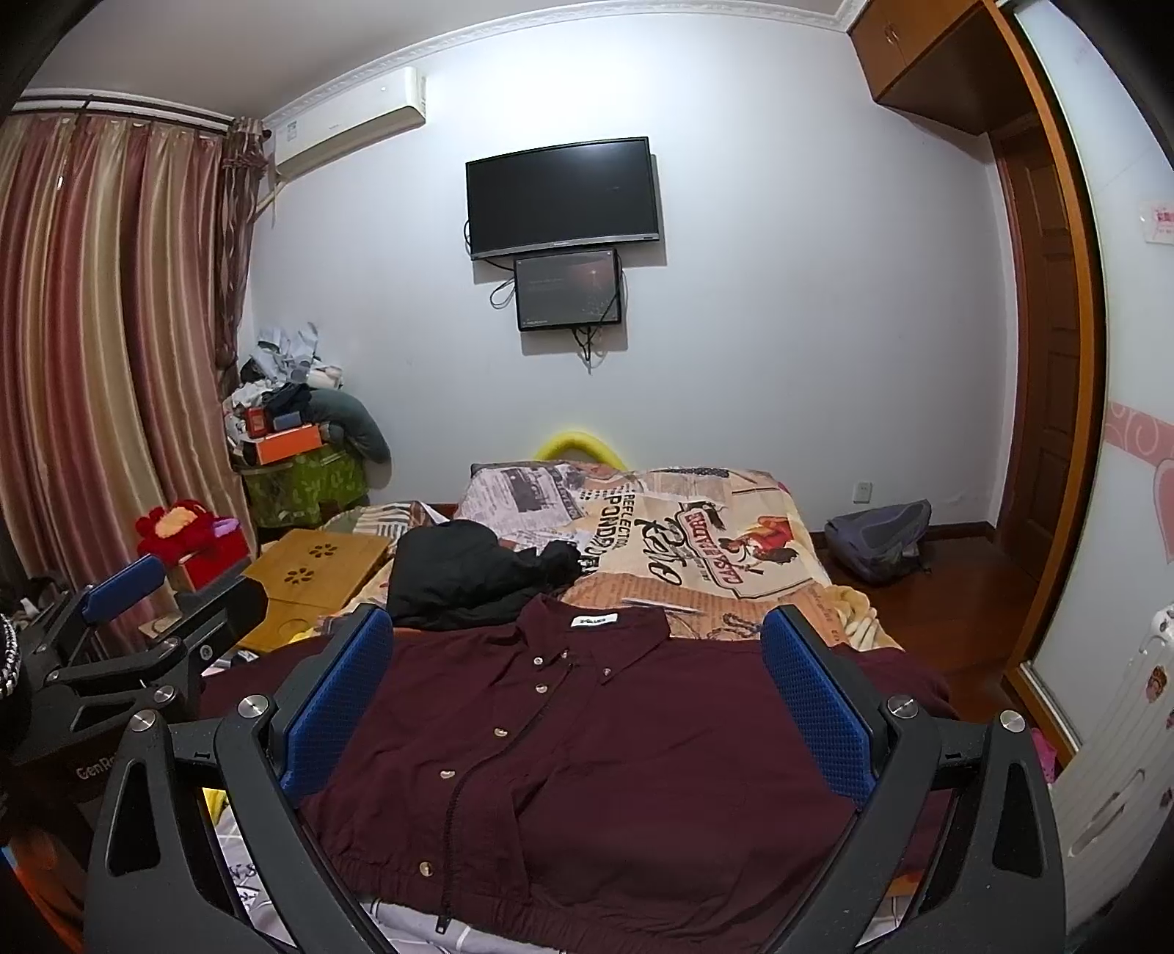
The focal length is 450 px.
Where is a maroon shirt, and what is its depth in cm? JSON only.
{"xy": [617, 787], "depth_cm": 29.5}
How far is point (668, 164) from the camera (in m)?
1.378
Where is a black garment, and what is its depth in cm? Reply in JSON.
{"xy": [454, 577], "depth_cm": 62.3}
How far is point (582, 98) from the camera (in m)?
1.318
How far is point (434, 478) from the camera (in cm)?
197.8
